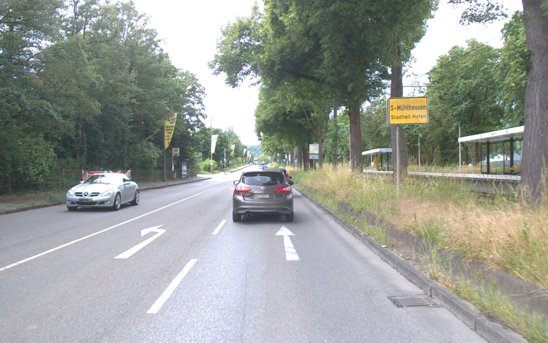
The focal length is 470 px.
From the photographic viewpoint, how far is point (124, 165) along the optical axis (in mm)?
39798

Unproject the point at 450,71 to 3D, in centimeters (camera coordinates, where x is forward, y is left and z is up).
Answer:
(4365, -1630, 876)

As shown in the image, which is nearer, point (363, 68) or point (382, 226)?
point (382, 226)

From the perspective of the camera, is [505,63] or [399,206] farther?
[505,63]

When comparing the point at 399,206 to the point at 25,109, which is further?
the point at 25,109

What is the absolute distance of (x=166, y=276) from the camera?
6.84 metres

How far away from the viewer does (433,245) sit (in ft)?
23.2

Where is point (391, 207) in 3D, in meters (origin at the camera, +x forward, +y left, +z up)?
(10.11, -2.52, -0.74)

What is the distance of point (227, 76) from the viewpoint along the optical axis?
24584mm

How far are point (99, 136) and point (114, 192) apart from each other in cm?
1660

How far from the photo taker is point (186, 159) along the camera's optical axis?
5998cm

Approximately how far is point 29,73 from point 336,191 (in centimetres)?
1303

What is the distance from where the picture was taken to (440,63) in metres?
43.3

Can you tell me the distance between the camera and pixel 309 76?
78.3ft

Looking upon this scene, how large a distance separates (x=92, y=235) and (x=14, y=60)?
50.9 ft

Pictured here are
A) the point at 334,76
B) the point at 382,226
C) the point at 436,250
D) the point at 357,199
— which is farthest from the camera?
the point at 334,76

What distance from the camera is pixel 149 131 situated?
172 feet

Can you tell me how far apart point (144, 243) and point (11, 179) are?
47.9 feet

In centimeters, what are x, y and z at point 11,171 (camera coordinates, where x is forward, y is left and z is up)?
(2122, 1172, -2)

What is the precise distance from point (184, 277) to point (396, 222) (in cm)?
450

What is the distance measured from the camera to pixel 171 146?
60655mm

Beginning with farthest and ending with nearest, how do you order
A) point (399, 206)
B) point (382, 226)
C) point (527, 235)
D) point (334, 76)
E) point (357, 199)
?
1. point (334, 76)
2. point (357, 199)
3. point (399, 206)
4. point (382, 226)
5. point (527, 235)

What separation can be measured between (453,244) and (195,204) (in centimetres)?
1423
